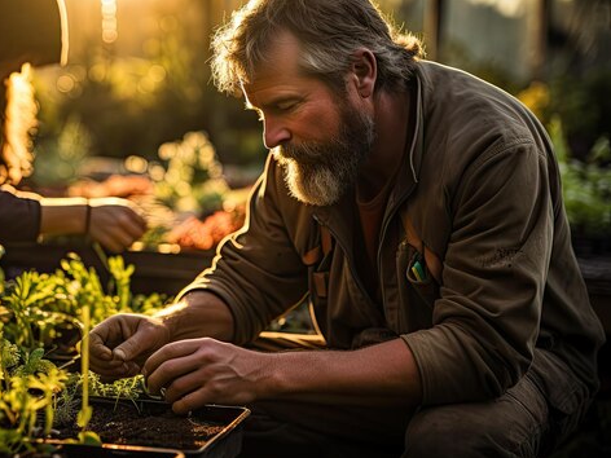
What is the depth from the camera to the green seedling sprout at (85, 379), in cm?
227.2
